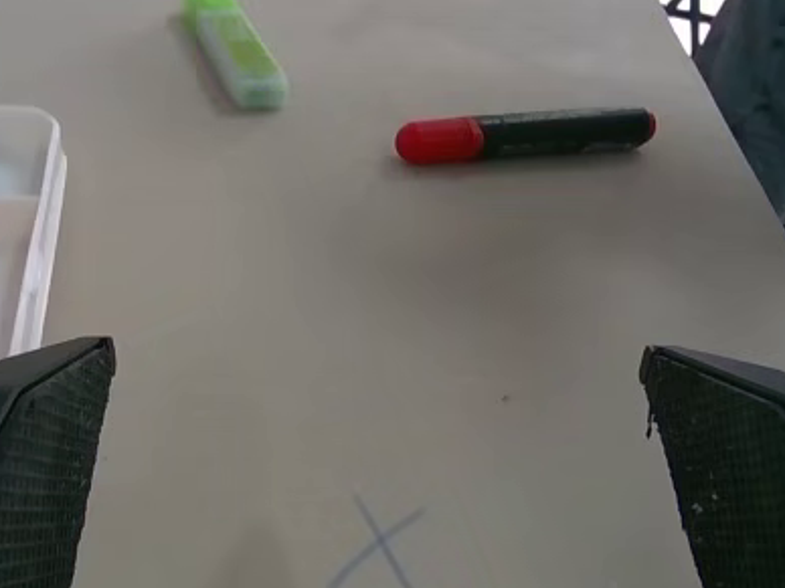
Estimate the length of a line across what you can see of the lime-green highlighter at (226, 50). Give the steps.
True span ≈ 2.4 cm
Edge pixels: (210, 61), (256, 32)
Span in pixels = √((256 − 210)² + (61 − 32)²) = 54 px
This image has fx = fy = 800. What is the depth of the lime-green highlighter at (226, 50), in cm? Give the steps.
Distance = focal length × true span ÷ span in pixels = 800 × 2.4 ÷ 54 = 35.6 cm
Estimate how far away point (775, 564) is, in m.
0.073
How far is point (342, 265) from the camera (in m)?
0.260
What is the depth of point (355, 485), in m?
0.192
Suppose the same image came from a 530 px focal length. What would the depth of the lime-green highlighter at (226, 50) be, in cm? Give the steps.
Distance = focal length × true span ÷ span in pixels = 530 × 2.4 ÷ 54 = 23.6 cm
